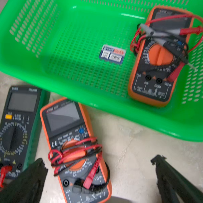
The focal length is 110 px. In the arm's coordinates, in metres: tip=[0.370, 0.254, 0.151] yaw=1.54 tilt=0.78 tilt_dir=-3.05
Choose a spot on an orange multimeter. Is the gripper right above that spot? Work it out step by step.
Orange multimeter: pixel (159, 58)
Where the gripper would land: (108, 150)
Error right in the picture ~ 0.094 m
Error up in the picture ~ 0.146 m
Picture right, in the arm's axes = (cos(yaw), sin(yaw)) = (cos(1.54), sin(1.54)) = (0.031, 1.000)
Picture up, in the arm's axes = (-sin(yaw), cos(yaw)) = (-1.000, 0.031)
Move = error right * picture right + error up * picture up = 0.094 * (0.031, 1.000) + 0.146 * (-1.000, 0.031) = (-0.143, 0.099) m
Goal = tip + move = (0.370, 0.254) + (-0.143, 0.099) = (0.227, 0.353) m
Length of the move = sqrt((-0.143)**2 + 0.099**2) = 0.174 m
Lined up (within 0.02 m)? 0.174 >= 0.02, so no
